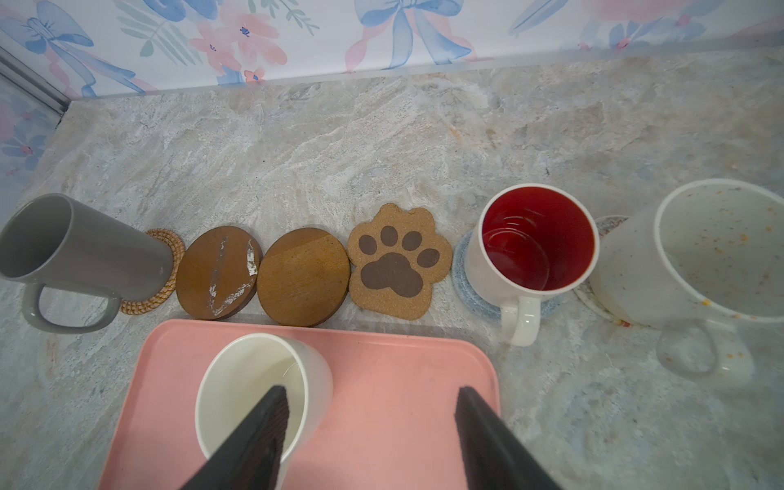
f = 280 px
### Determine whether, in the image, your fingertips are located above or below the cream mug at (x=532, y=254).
below

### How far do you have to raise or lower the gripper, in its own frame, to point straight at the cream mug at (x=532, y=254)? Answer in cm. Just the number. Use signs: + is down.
4.5

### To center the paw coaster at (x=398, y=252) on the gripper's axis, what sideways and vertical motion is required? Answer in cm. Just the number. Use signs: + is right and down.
[3.4, 5.8]

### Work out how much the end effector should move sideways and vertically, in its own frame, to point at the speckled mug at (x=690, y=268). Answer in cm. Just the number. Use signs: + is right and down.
[28.2, 3.8]

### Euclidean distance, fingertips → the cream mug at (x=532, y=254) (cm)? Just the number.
24.7

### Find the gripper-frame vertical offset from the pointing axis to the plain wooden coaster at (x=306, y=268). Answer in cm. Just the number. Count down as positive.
7.6

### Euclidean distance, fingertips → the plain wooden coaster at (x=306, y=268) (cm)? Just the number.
23.3

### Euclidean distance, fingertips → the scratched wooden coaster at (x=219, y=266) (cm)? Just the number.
30.1

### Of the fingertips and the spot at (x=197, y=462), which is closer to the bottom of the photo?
the spot at (x=197, y=462)

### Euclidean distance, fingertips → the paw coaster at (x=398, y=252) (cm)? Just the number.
21.9

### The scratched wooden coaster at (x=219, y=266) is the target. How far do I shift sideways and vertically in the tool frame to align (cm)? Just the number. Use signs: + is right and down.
[-18.0, 8.4]

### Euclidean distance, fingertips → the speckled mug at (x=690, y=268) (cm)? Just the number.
31.8

